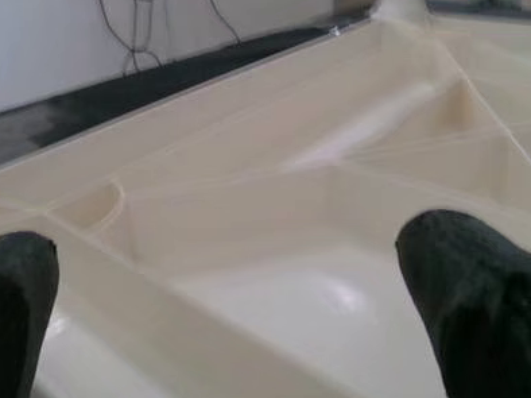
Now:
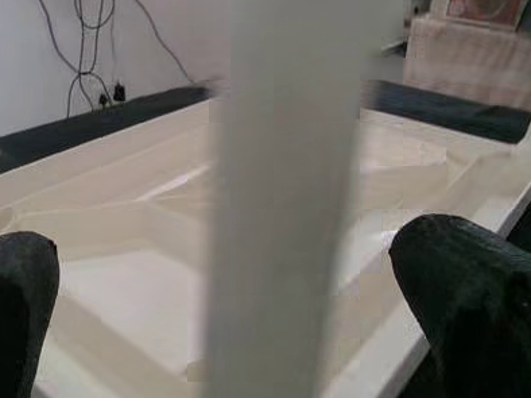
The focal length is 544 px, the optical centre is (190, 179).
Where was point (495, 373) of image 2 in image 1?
on the gripper
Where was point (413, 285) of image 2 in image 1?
on the gripper
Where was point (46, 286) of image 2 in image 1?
on the gripper
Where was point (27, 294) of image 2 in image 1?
on the gripper
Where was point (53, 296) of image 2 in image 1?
on the gripper
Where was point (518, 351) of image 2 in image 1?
on the gripper
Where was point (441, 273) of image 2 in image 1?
on the gripper
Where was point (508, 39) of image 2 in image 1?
out of view
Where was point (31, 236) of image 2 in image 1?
on the gripper
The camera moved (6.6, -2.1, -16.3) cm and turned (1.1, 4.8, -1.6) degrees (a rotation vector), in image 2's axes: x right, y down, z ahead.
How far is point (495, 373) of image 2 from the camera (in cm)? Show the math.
Match in image 1: it moves with the camera, so can't triangulate
Depth: about 7.2 cm
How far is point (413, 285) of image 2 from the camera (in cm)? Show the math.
Match in image 1: it moves with the camera, so can't triangulate
Depth: about 9.5 cm
